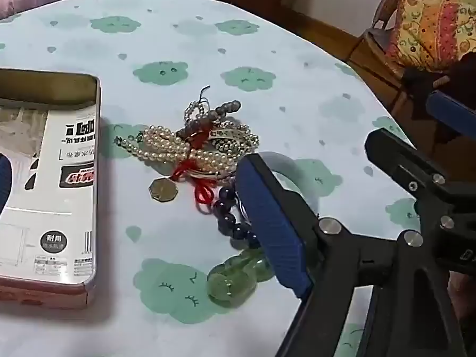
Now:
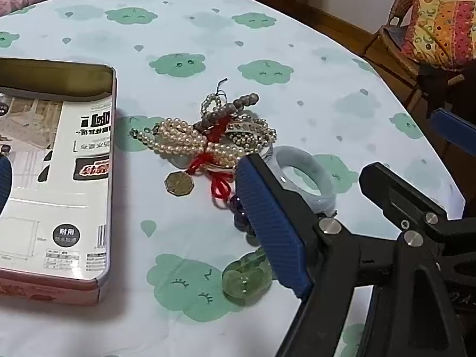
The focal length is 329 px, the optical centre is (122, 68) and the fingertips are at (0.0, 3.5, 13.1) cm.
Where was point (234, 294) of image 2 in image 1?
[219, 297]
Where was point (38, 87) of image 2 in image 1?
[23, 96]
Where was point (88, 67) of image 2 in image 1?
[73, 77]
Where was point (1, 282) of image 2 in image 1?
out of view
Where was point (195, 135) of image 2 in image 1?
[178, 142]
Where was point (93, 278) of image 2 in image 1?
[81, 282]
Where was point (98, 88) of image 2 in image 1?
[83, 96]
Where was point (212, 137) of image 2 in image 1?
[195, 144]
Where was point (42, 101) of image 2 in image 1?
[28, 110]
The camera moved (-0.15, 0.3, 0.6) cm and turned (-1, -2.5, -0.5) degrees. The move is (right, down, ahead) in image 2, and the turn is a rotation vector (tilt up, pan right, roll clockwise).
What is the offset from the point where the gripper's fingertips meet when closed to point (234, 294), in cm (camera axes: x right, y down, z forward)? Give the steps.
In image 1: (219, 297)
Lens distortion: too large to triangulate
Depth by eye ≈ 15.9 cm
Right of the camera ≈ 6.9 cm
Down from the camera ≈ 14.0 cm
From the fingertips = (right, down, depth) - fingertips = (6.9, 14.0, 15.9) - (0.0, 3.5, 13.1) = (6.9, 10.5, 2.8) cm
Between the fingers? no
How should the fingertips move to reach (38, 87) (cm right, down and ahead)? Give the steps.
In image 1: (23, 96)
Lens distortion: small
With the camera's turn undone = (23, 96) rotated by (1, 2.5, 0.5) degrees = (38, 89)
Parallax in y = 89 - 87 = 2 px, too small to triangulate
Depth by eye ≈ 31.8 cm
Right of the camera ≈ -8.3 cm
Down from the camera ≈ 1.8 cm
From the fingertips = (right, down, depth) - fingertips = (-8.3, 1.8, 31.8) - (0.0, 3.5, 13.1) = (-8.3, -1.7, 18.7) cm
Between the fingers? no
